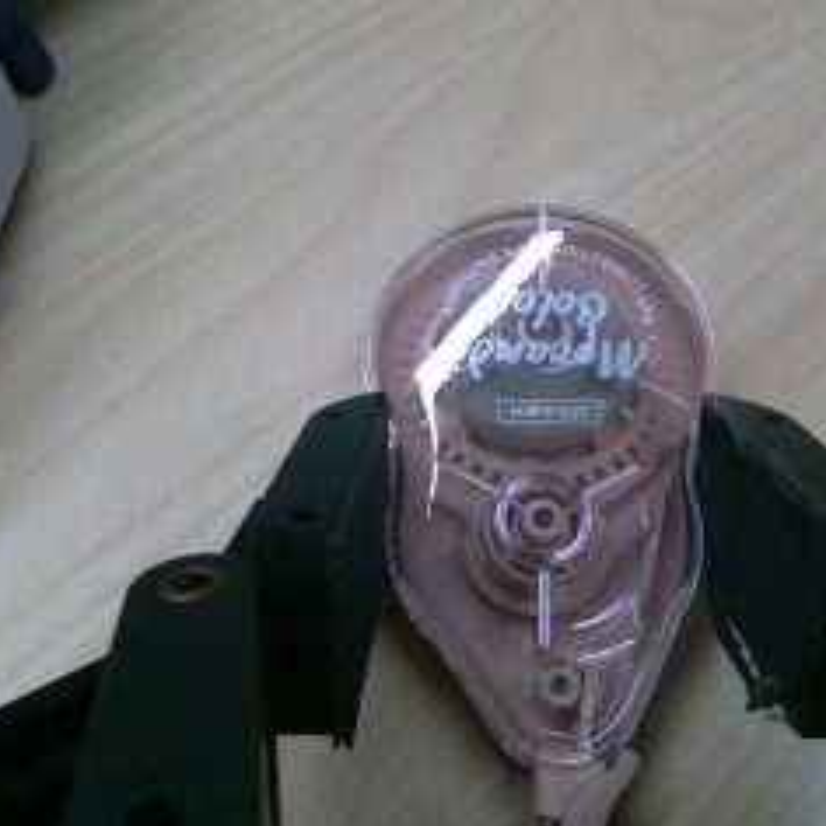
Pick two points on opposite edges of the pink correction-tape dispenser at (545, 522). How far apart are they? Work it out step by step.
Real span ≈ 3.7 cm
Opposite edges: (393, 512), (697, 532)
Span in the image = √((697 - 393)² + (532 - 512)²) = 305 px
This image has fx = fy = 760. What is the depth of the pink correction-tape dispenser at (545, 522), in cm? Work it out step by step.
Depth = focal length · real span / span in the image = 760 · 3.7 / 305 = 9.2 cm
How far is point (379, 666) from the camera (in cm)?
9.2
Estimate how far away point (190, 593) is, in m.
0.07
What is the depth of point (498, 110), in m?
0.15
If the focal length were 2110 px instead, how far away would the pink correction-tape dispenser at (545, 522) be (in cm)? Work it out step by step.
Depth = focal length · real span / span in the image = 2110 · 3.7 / 305 = 25.6 cm
